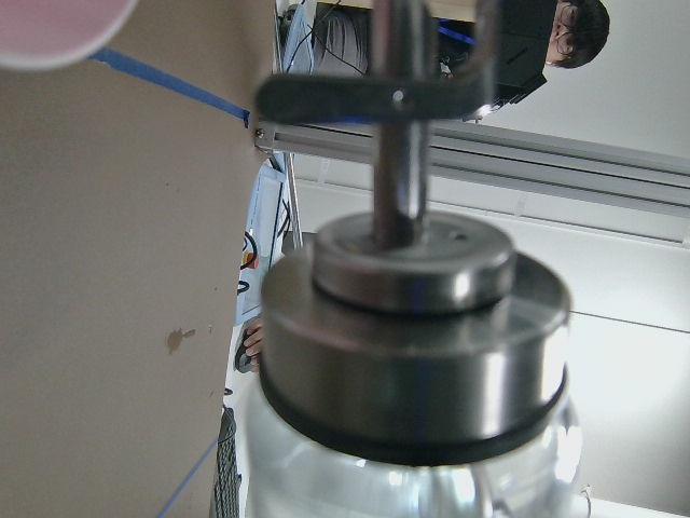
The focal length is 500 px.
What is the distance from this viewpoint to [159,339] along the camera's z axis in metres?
0.414

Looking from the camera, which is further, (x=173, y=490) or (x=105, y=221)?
(x=173, y=490)

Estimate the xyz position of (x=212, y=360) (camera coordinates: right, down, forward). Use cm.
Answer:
(-15.3, 11.9, 57.0)

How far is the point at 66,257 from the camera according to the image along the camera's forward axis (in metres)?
0.275

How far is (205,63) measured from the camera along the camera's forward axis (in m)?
0.409

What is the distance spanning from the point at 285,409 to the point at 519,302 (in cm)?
11.4

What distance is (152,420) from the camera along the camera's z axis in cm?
43.1

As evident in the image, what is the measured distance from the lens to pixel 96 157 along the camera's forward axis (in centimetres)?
28.7

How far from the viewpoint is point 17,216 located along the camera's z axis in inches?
9.22

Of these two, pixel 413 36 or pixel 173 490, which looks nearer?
pixel 413 36

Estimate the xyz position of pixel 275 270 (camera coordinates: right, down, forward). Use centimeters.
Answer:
(-3.2, 0.6, 22.5)

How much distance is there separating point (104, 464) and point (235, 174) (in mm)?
297

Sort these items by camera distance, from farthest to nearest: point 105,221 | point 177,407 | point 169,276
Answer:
point 177,407, point 169,276, point 105,221

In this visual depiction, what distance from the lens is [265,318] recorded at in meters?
0.192

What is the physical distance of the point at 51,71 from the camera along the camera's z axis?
0.238 meters

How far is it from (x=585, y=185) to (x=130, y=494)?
524 millimetres

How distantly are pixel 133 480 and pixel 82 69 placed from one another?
324mm

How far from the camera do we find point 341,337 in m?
0.164

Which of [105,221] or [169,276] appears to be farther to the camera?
[169,276]

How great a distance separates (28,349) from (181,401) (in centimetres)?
25.6

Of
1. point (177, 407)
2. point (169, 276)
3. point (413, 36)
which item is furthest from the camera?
point (177, 407)

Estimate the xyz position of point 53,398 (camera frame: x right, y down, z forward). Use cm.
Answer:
(-16.8, 8.1, 28.6)

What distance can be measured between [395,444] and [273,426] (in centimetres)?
8.4
